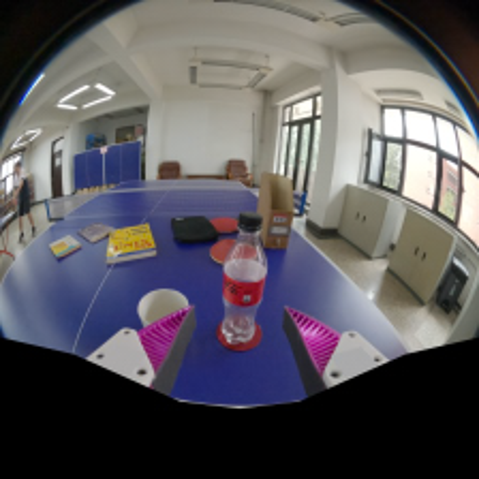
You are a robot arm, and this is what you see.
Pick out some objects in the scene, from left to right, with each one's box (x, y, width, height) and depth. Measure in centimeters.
- yellow book: [107, 222, 49, 41], 60.1 cm
- white cup: [137, 289, 51, 38], 29.9 cm
- brown armchair: [156, 160, 26, 20], 510.6 cm
- black pouch: [171, 216, 47, 28], 74.8 cm
- red round coaster: [210, 218, 27, 15], 82.8 cm
- red round coaster: [210, 240, 25, 23], 62.6 cm
- red table tennis paddle: [210, 240, 47, 25], 62.6 cm
- red round coaster: [216, 323, 47, 28], 33.1 cm
- plastic bottle: [222, 212, 45, 132], 23.3 cm
- brown armchair: [227, 160, 25, 26], 567.8 cm
- cardboard box: [257, 173, 36, 75], 71.0 cm
- gray metal cabinet: [338, 184, 64, 75], 227.2 cm

